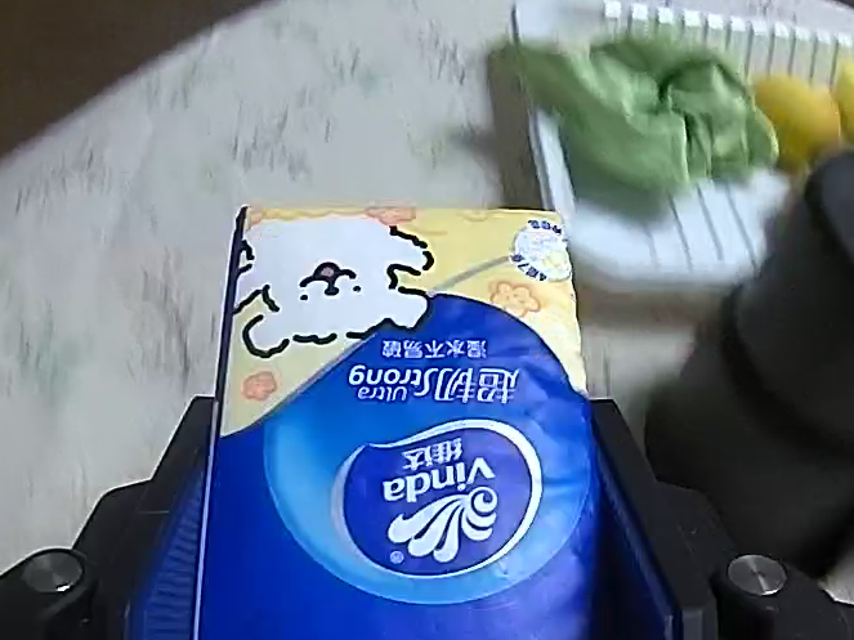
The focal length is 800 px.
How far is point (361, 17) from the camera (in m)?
0.428
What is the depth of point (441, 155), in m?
0.347
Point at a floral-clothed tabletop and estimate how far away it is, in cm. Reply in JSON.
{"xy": [21, 375], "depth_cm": 25.0}
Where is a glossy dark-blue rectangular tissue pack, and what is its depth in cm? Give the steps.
Location: (401, 439)
Opposite edges: (209, 455), (598, 455)
Size in the image = 598 − 209 = 389 px
Real size ≈ 5.0 cm
Depth = focal length × real size ÷ size in the image = 800 × 5.0 ÷ 389 = 10.3 cm
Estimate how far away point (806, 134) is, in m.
0.341
